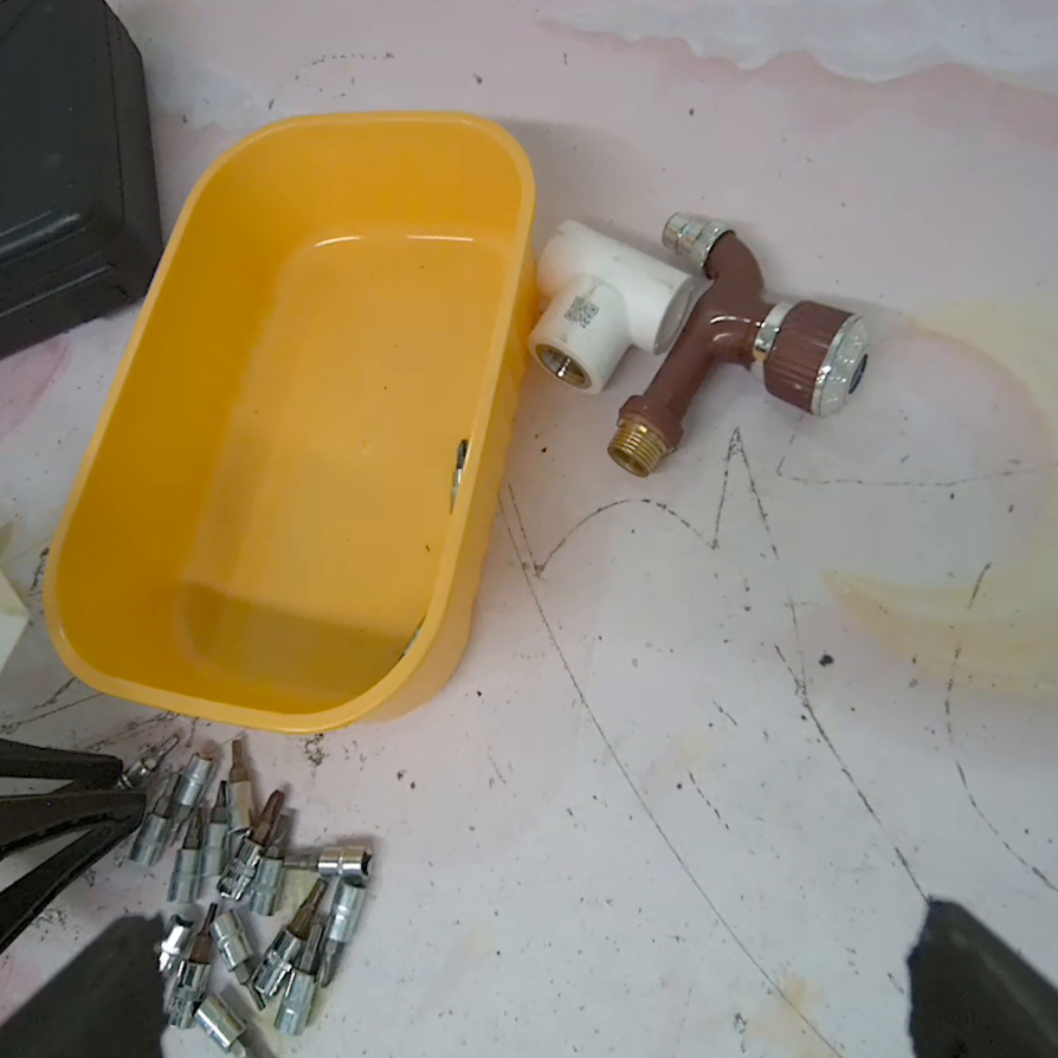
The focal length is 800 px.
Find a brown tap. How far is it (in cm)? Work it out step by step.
Pixel: (802, 343)
Endpoints: (672, 346), (852, 392)
Apparent size = sqrt((852 - 672)**2 + (392 - 346)**2) = 186 px
True size ~ 7.1 cm
Depth = focal length * true size / apparent size = 800 * 7.1 / 186 = 30.5 cm
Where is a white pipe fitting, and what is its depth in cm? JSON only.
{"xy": [621, 298], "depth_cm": 32.8}
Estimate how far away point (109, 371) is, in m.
0.420
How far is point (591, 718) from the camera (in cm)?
30.3
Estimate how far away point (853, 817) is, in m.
0.273
